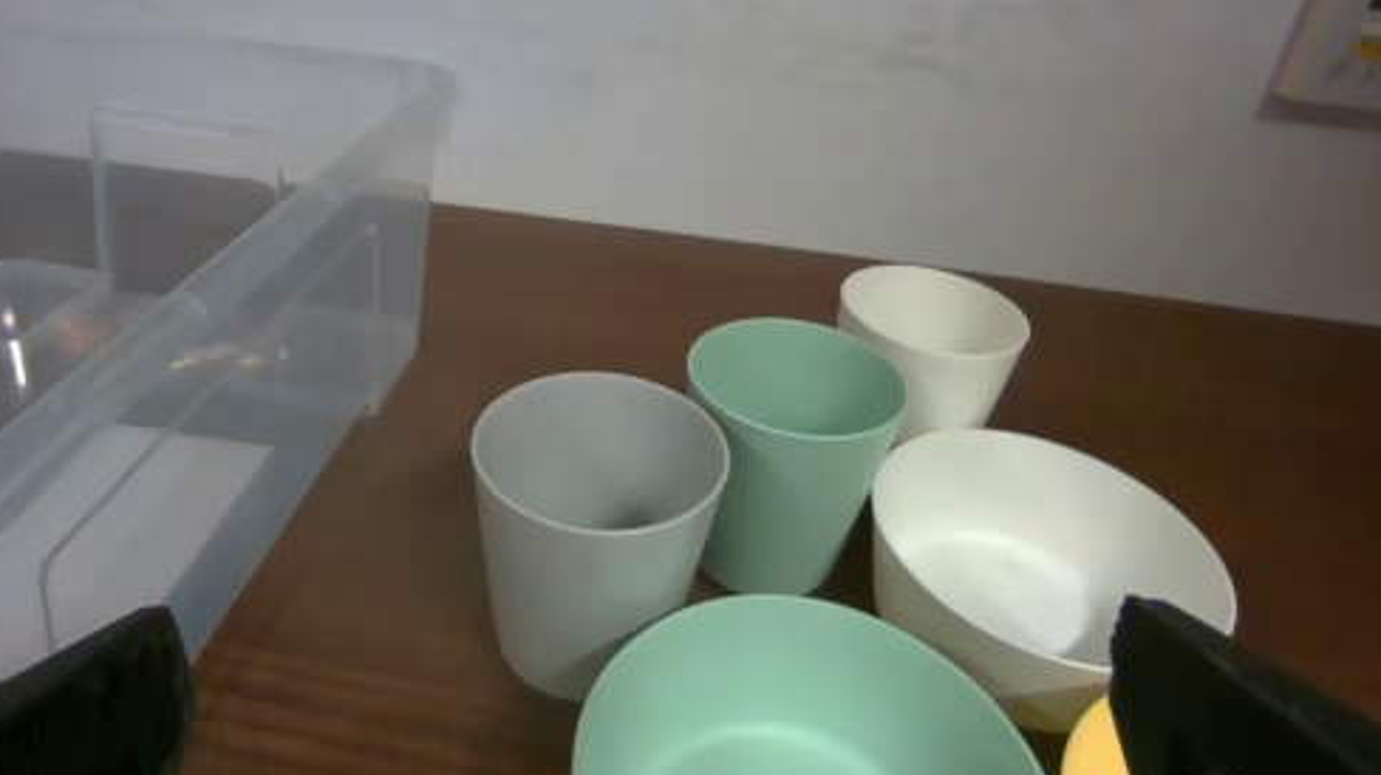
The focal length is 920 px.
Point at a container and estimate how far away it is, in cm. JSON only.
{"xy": [80, 230], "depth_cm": 47.6}
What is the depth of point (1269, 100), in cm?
55.5
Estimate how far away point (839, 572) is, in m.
0.349
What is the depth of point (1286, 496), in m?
0.431
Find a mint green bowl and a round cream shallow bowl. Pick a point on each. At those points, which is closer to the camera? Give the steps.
Mint green bowl: at (779, 719), depth ≈ 27.8 cm
Round cream shallow bowl: at (1023, 535), depth ≈ 36.7 cm
Comparison: 27.8 < 36.7
Answer: mint green bowl
